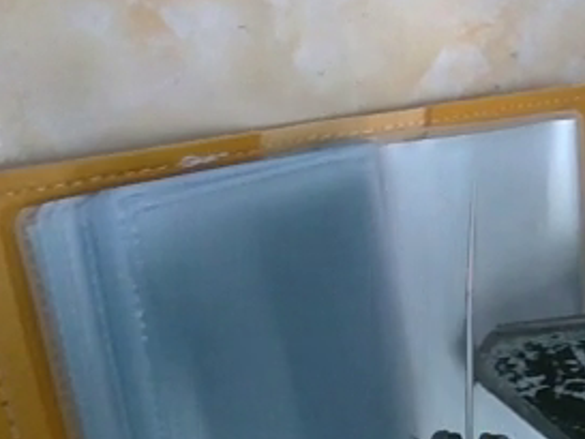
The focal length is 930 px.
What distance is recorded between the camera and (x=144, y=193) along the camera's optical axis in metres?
0.157

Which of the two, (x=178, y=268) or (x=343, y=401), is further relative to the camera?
(x=343, y=401)

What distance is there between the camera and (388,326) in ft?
0.626

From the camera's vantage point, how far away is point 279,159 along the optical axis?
175mm

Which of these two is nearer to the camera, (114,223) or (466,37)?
(114,223)

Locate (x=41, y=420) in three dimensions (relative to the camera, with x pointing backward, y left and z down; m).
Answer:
(-0.143, 0.036, 0.030)

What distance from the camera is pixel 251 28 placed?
178mm

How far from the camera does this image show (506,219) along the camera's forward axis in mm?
212

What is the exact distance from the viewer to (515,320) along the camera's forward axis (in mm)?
215

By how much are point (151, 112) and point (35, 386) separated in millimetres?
51

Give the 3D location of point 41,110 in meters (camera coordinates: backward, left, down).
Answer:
(-0.156, 0.038, -0.016)

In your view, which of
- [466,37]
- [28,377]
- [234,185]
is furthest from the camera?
[466,37]

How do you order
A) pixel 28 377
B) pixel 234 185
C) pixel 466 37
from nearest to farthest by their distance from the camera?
pixel 28 377, pixel 234 185, pixel 466 37

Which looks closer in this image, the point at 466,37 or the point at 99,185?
the point at 99,185

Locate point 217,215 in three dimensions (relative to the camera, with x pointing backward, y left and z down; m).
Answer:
(-0.165, 0.012, 0.000)

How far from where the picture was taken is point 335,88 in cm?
18.9

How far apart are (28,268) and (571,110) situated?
0.451 ft

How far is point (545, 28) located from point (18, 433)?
153mm

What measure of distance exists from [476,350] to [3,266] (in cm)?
10.3

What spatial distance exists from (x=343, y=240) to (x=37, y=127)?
2.30 inches

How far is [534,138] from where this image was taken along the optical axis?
21.6cm

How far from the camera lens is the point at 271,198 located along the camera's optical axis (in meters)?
0.172

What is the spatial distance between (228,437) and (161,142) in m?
0.053
